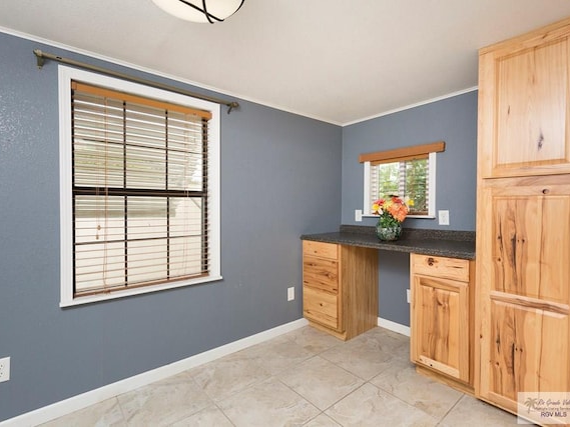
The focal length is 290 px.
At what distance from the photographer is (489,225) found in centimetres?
177

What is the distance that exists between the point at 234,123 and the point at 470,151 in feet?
6.41

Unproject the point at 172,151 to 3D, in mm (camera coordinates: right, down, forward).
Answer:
(-854, -470, 2152)

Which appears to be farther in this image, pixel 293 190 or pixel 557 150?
pixel 293 190

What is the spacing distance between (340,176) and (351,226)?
586 millimetres

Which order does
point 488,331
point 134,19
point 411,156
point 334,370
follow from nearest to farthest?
point 134,19
point 488,331
point 334,370
point 411,156

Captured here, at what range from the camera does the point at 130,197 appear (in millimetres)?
1959

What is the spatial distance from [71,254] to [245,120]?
164 cm

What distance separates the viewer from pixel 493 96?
68.5 inches

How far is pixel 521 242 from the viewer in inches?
65.2

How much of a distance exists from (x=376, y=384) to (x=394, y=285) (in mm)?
1106

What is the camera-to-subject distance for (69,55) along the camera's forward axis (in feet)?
5.50

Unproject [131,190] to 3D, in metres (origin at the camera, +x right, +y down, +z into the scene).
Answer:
(-1.06, -0.16, 1.95)

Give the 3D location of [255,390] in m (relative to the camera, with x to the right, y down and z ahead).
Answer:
(-0.20, 1.20, 1.95)

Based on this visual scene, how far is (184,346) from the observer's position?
2.17m

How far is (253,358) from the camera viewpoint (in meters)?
2.35

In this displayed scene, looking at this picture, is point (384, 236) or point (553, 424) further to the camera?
point (384, 236)

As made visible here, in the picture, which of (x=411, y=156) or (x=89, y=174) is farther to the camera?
(x=411, y=156)

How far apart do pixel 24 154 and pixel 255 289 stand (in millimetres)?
1888

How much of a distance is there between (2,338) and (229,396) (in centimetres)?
134

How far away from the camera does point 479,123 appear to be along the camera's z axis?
5.90 ft

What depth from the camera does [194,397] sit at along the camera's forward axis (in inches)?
73.1

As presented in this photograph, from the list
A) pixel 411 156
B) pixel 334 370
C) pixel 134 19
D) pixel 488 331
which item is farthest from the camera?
pixel 411 156
